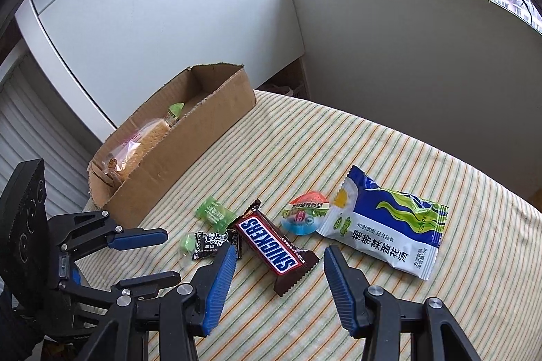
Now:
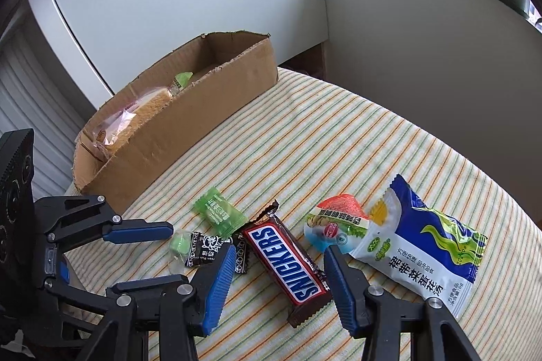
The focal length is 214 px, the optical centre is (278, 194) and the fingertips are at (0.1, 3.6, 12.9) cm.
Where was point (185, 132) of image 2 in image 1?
[184, 155]
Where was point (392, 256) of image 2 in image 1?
[353, 230]
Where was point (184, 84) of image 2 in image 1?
[178, 115]
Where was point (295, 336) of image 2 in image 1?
[283, 305]
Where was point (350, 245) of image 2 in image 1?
[317, 224]
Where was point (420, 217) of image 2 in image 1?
[374, 196]
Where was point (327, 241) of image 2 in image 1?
[298, 225]
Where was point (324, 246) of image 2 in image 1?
[297, 229]
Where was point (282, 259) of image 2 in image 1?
[264, 240]
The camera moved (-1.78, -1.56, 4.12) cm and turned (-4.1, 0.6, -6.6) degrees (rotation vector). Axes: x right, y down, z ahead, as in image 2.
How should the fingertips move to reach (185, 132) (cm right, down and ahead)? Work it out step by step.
Same point in image 1: (184, 155)
Lens distortion: too large to triangulate
Depth by eye: about 18.8 cm
Right of the camera: about -9.0 cm
Down from the camera: about -6.0 cm
Offset = (right, down, depth) - fingertips = (-9.0, -6.0, 18.8) - (0.1, 3.6, 12.9) = (-9.1, -9.6, 5.9) cm
Would the fingertips close on that exact spot? no
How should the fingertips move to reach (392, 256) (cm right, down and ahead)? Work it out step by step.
Same point in image 1: (353, 230)
Lens distortion: too large to triangulate
Depth by eye: about 11.4 cm
Right of the camera: about 7.1 cm
Down from the camera: about 3.9 cm
Offset = (right, down, depth) - fingertips = (7.1, 3.9, 11.4) - (0.1, 3.6, 12.9) = (7.0, 0.3, -1.5) cm
Would the fingertips close on that exact spot? no
